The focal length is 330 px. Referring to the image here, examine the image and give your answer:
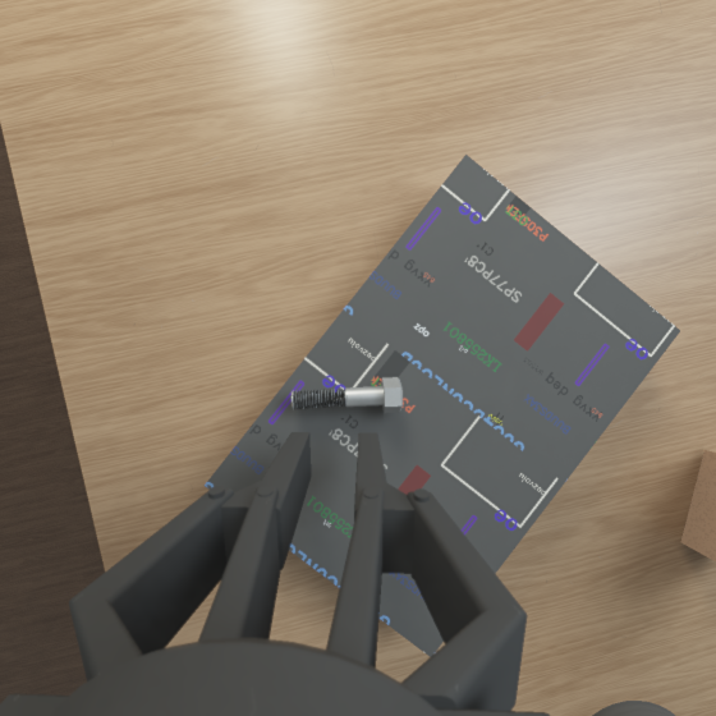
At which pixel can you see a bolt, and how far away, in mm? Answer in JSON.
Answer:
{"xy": [353, 396], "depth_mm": 164}

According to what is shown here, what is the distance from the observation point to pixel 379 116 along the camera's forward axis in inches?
8.20

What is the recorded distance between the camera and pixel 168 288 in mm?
204

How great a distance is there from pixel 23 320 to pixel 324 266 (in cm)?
106.9

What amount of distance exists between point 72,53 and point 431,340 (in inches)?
10.82

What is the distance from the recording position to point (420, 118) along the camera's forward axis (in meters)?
0.209

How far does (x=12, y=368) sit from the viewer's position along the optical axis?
2.832 feet

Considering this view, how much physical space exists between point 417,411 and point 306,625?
0.155 meters

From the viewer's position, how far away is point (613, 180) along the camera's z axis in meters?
0.214

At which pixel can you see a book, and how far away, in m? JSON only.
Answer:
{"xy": [473, 375], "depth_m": 0.179}

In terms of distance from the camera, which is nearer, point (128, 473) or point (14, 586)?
point (128, 473)

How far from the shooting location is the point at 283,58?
206 millimetres

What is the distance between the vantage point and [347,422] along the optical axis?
17.7 centimetres

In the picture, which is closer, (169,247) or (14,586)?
(169,247)

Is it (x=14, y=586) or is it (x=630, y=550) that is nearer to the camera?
(x=630, y=550)

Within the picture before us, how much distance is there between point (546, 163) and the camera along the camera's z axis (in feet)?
0.697

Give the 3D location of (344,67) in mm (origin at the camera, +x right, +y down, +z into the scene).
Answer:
(-8, -180, 207)

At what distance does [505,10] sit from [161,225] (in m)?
0.254

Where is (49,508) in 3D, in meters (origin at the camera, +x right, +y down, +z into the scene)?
(-0.801, 0.390, 0.868)
